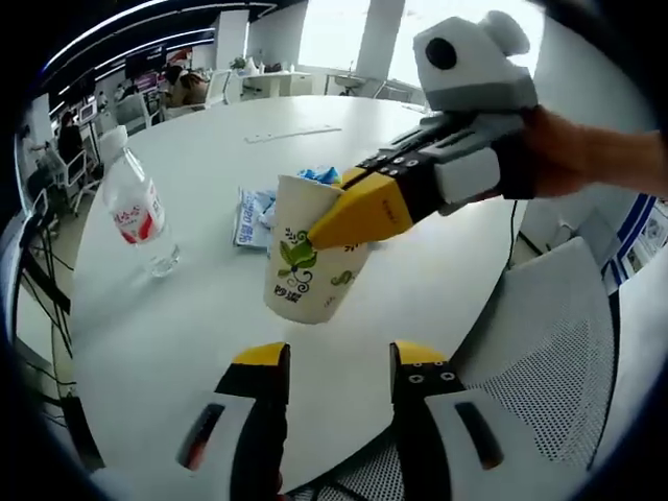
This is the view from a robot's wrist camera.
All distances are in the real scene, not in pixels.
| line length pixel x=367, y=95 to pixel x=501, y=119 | 176.1 cm |
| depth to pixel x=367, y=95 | 141.8 cm |
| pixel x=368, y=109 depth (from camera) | 93.5 cm |
